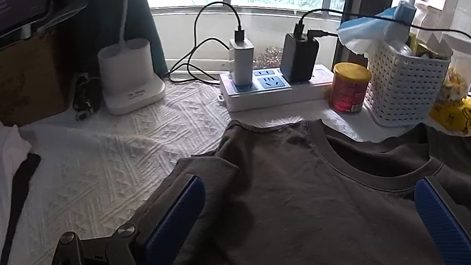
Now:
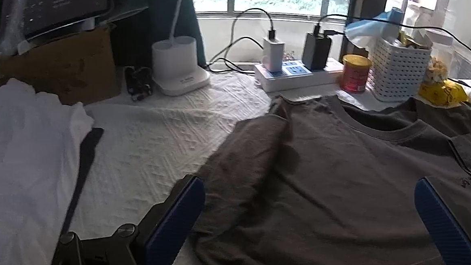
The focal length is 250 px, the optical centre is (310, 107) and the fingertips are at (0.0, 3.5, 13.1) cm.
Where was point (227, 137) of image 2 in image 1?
[163, 180]
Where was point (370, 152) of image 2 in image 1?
[358, 212]
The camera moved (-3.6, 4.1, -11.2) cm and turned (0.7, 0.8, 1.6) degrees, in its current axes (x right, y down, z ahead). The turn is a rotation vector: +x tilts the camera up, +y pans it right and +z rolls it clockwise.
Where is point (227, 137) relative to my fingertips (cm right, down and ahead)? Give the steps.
In image 1: (163, 180)
Lens distortion: too large to triangulate
Depth by eye ~ 31.6 cm
Right of the camera ~ -11.1 cm
Down from the camera ~ 3.9 cm
From the fingertips = (right, down, depth) - fingertips = (-11.1, 3.9, 31.6) - (0.0, 3.5, 13.1) = (-11.1, 0.4, 18.5) cm
If I closed now, would that point be between the fingertips? no
